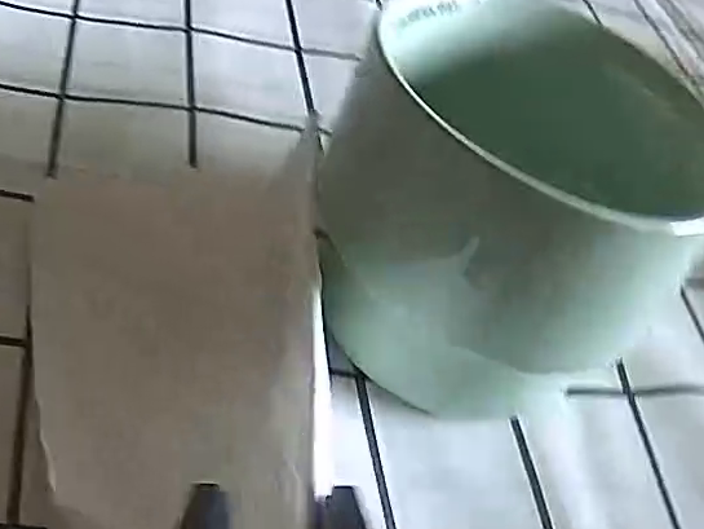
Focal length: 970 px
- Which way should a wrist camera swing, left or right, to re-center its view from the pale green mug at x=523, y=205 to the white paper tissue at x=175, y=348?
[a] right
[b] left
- [b]
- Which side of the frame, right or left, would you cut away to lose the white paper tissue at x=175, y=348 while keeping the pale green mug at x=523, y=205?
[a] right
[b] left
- [b]
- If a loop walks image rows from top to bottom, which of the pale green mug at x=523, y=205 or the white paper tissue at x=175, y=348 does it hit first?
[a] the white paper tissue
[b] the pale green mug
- [b]
